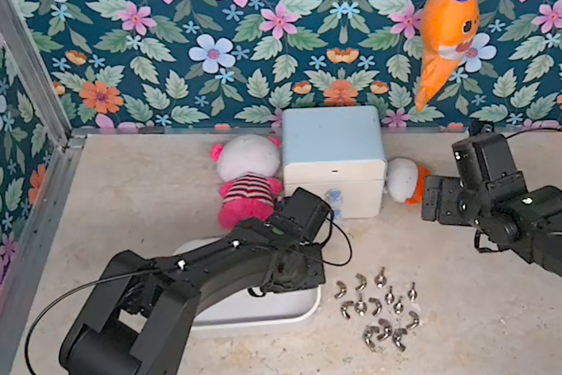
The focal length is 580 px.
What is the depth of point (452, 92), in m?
1.195
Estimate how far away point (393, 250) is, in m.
1.052
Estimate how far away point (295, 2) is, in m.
1.039
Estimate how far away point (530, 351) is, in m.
0.929
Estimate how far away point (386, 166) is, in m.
0.975
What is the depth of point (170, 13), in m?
1.049
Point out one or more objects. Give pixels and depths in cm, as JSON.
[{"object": "orange hanging fish plush", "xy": [452, 7], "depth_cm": 93.5}]
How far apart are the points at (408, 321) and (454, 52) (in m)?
0.460
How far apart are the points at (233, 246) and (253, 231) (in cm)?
6.1
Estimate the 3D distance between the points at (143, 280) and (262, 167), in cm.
54.9
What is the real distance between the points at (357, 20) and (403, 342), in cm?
57.4
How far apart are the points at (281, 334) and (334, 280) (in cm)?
13.4
